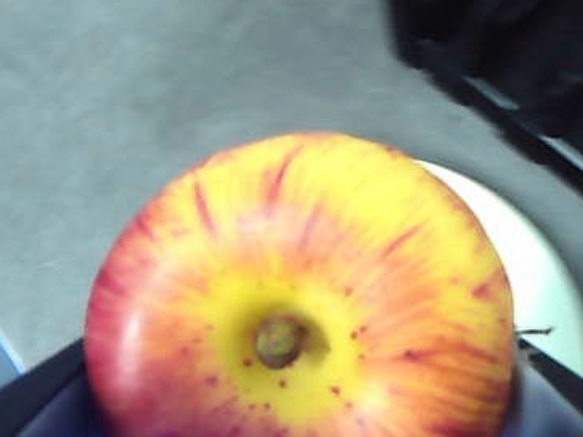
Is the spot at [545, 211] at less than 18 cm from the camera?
No.
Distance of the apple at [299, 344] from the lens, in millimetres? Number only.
114
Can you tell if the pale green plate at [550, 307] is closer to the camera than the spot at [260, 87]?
Yes.
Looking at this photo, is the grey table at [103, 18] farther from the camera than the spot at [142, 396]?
Yes.
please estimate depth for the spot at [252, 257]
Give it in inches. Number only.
4
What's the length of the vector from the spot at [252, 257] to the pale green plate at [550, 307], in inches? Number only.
10
